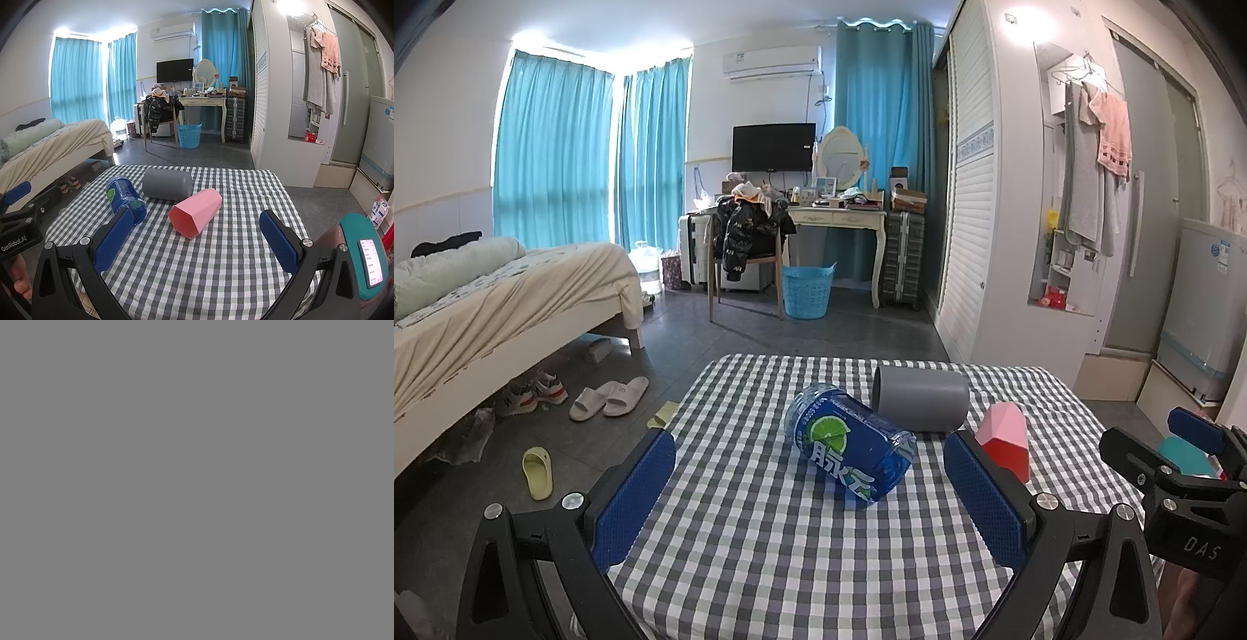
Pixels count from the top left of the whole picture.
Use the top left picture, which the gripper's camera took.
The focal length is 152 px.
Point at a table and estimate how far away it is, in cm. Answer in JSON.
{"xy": [222, 258], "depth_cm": 20.7}
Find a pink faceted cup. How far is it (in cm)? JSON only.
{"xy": [196, 213], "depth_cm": 22.9}
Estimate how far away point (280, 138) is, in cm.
104.1
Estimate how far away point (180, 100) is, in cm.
216.5
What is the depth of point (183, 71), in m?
2.317
